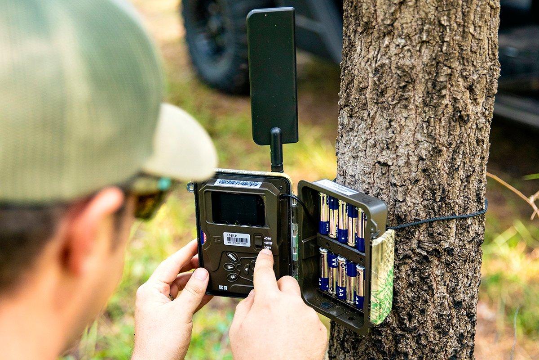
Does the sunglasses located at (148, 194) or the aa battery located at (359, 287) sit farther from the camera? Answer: The aa battery.
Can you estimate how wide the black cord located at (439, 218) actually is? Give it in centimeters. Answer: 0.5 centimeters.
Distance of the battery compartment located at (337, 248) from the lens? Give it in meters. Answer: 0.929 meters.
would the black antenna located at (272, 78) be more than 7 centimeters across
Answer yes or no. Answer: No.
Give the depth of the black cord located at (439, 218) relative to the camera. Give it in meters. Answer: 0.910 meters.
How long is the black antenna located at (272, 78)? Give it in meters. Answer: 0.181 meters.
